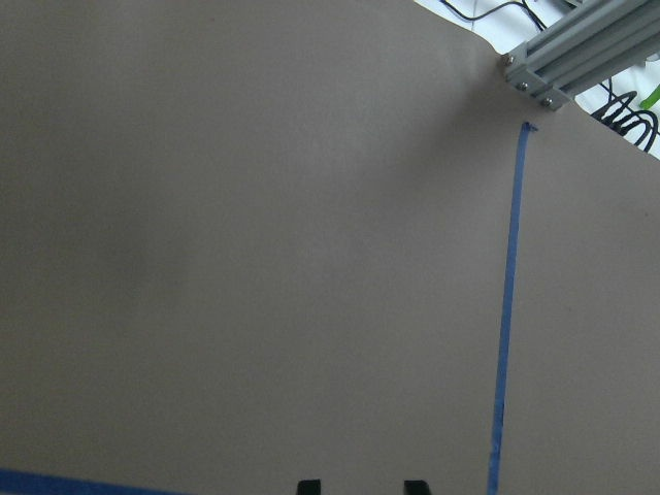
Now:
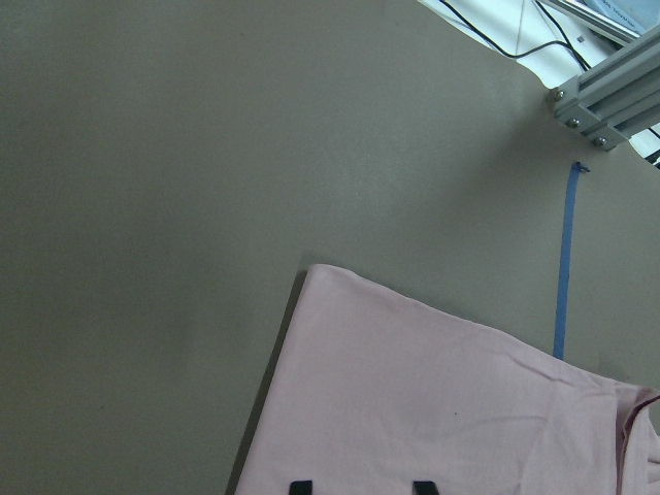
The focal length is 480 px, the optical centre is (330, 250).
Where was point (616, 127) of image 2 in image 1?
[561, 89]
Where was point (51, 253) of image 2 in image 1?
[63, 228]
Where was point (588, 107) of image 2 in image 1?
[535, 72]
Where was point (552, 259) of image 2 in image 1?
[503, 211]
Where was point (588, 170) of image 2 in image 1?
[536, 129]
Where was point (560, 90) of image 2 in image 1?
[510, 55]
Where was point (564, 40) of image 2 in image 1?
[520, 1]
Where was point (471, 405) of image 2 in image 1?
[433, 340]
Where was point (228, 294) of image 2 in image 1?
[218, 256]
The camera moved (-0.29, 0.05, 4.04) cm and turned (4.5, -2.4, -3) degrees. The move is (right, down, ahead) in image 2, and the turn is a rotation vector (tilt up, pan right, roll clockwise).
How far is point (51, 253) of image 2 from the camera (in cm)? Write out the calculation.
Same point in image 1: (63, 228)
Lens distortion: small
Without the rotation = (63, 228) rotated by (-4.5, 2.4, 3) degrees = (90, 253)
Parallax in x = 90 − 51 = 39 px
Pixels from centre = 90 − 330 = -240 px
Depth = (focal length × move right − pixels from centre × move ahead) ÷ parallax = (480 × (-0.29) − (-240) × 4.04) ÷ 39 = (-139.2 − (-969.6)) ÷ 39 = 830.4 ÷ 39 = 21.3 cm
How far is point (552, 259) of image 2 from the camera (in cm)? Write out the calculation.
Same point in image 1: (503, 211)
Lens distortion: small
Without the rotation = (503, 211) rotated by (-4.5, 2.4, 3) degrees = (526, 258)
Parallax in x = 526 − 552 = -26 px
Pixels from centre = 526 − 330 = 196 px
Depth = (focal length × move right − pixels from centre × move ahead) ÷ parallax = (480 × (-0.29) − 196 × 4.04) ÷ (-26) = (-139.2 − 791.84) ÷ (-26) = -931.04 ÷ (-26) = 35.8 cm
